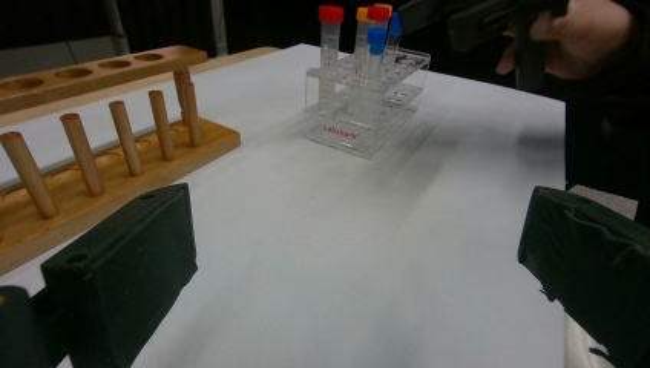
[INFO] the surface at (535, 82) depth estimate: 30.8 centimeters.
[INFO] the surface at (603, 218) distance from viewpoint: 6.9 centimeters.
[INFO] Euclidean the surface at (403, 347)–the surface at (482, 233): 12.0 centimeters.
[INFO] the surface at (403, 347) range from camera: 17.3 centimeters.
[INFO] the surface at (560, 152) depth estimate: 37.1 centimeters.
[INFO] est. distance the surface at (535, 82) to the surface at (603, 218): 29.5 centimeters.
